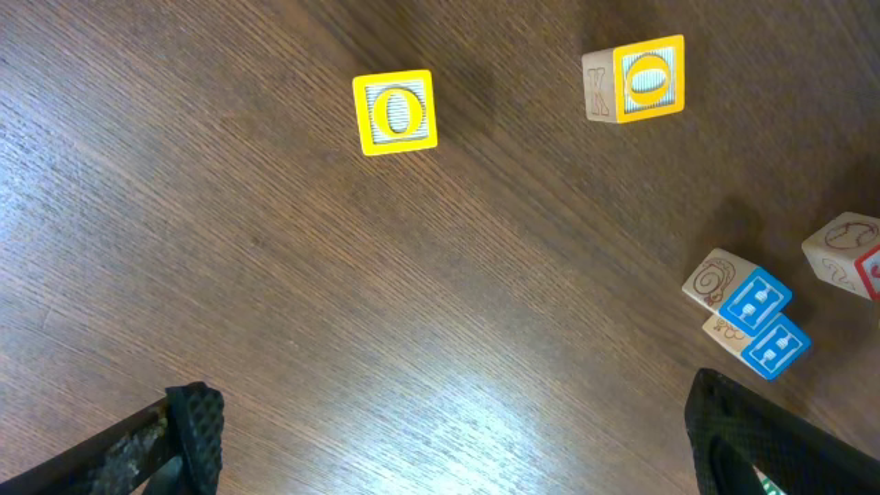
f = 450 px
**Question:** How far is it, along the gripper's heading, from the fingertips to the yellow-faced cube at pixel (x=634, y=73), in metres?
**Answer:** about 0.124 m

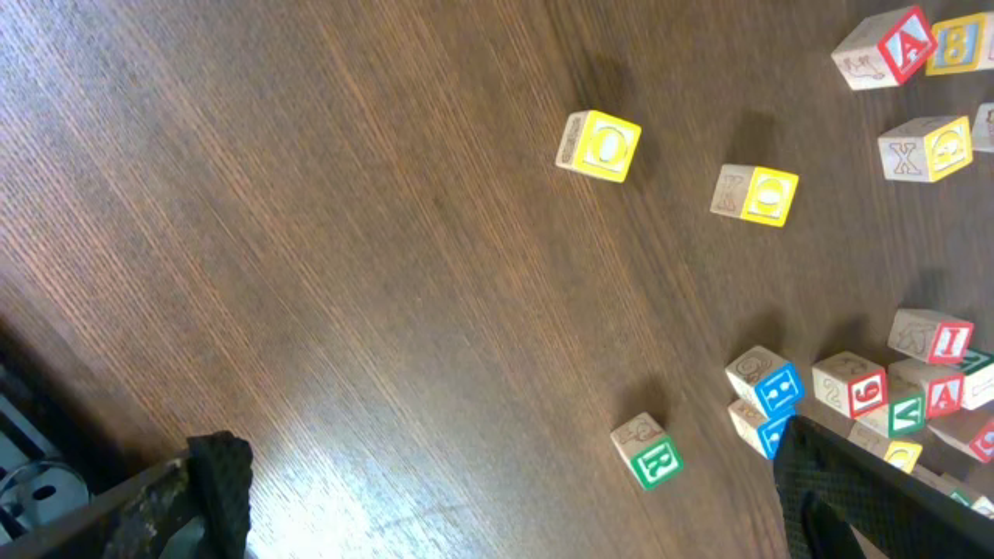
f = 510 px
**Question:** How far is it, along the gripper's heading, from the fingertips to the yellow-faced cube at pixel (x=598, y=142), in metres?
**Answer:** about 0.193 m

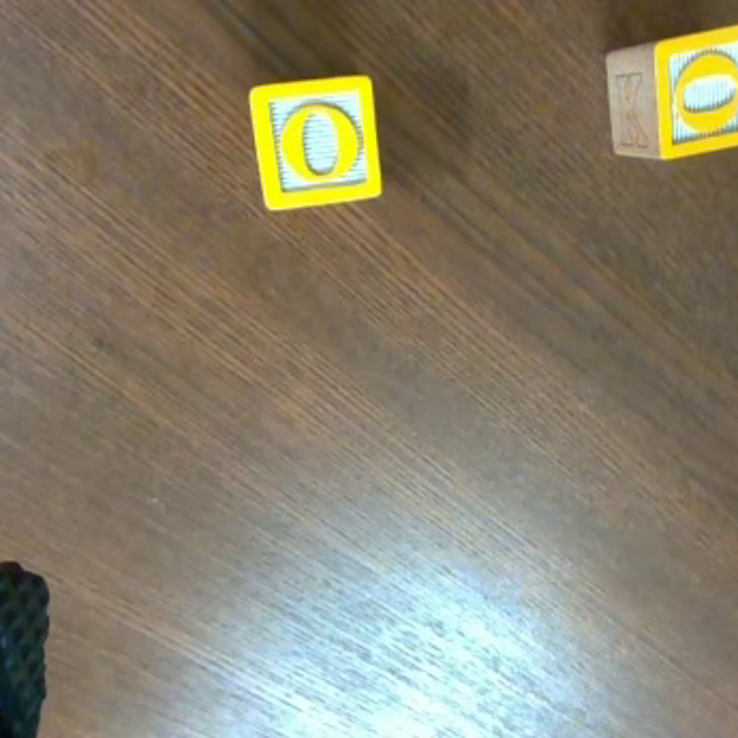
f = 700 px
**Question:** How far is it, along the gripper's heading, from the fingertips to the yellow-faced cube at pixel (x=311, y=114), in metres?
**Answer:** about 0.111 m

